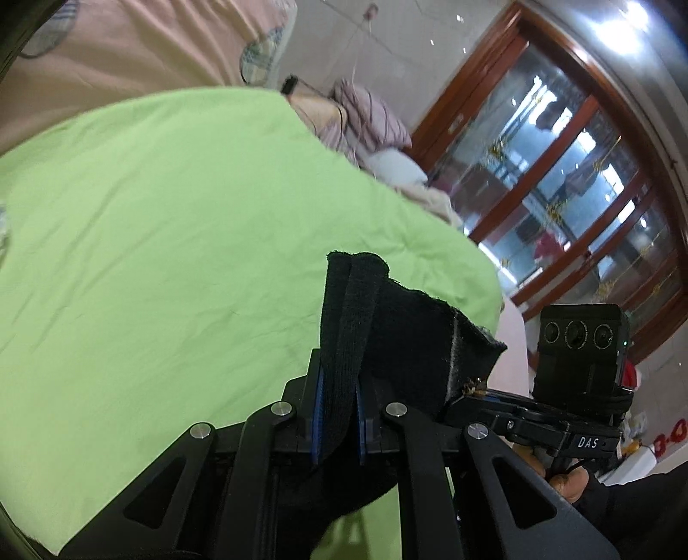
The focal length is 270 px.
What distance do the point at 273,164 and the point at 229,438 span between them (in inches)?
15.53

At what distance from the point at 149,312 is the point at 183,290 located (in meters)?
0.04

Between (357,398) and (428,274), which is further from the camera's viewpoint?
(428,274)

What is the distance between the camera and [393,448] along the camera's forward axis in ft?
0.21

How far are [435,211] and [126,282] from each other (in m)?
1.20

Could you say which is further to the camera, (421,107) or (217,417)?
(421,107)

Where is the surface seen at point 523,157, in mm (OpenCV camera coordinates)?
(1481, -1025, 1651)

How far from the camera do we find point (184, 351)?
17.7 centimetres

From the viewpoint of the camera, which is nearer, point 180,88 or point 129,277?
point 129,277

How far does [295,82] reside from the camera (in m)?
0.72

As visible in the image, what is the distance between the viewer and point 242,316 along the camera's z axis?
22.1 centimetres

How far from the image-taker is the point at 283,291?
10.18 inches

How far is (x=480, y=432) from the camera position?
6.3cm

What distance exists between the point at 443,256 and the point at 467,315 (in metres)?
0.12

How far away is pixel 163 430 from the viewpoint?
134mm

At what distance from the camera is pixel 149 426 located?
0.429 feet

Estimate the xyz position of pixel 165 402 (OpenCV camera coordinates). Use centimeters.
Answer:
(-13.1, 8.9, 14.8)
